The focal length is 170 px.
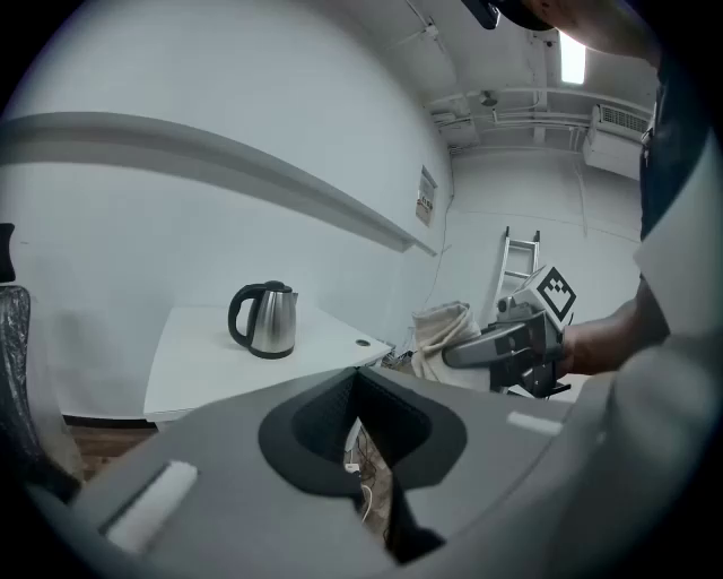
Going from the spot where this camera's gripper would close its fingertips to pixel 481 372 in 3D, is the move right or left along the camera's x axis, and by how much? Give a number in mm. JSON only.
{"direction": "right", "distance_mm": 132}

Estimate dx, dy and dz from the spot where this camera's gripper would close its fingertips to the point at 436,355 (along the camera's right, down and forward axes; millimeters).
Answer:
(82, 26, 70)

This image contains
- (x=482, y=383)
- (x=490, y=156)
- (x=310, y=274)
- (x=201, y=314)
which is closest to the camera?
(x=482, y=383)

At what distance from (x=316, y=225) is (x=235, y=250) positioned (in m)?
0.47

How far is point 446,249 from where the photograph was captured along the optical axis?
212.0 centimetres

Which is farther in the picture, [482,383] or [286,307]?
[286,307]

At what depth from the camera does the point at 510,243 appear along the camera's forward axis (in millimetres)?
1617

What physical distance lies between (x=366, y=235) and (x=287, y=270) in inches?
26.24

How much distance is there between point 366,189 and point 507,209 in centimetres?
200.3

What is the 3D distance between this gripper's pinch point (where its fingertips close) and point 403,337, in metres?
2.17

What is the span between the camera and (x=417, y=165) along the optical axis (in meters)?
1.36

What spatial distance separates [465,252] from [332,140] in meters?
1.99

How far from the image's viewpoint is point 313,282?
1.04 metres

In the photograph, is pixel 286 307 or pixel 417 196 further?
pixel 417 196

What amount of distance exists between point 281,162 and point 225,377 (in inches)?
32.18

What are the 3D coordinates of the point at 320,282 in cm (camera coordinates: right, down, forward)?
(-24.6, -3.5, 108.2)

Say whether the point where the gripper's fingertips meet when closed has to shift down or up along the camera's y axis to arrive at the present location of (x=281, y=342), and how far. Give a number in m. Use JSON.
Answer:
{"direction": "down", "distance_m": 0.109}

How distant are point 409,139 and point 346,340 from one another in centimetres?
169.2

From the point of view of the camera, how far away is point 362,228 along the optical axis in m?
1.23

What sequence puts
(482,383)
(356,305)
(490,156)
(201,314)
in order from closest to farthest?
(482,383)
(201,314)
(356,305)
(490,156)

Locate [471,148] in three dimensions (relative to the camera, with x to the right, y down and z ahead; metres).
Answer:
(1.651, -2.029, 1.805)

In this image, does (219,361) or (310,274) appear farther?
(310,274)

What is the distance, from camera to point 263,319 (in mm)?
431

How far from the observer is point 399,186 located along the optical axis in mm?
1220

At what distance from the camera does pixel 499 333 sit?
0.15 metres

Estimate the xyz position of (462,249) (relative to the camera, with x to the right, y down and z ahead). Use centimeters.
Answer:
(135.8, -49.9, 199.9)

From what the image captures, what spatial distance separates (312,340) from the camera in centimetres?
64.8
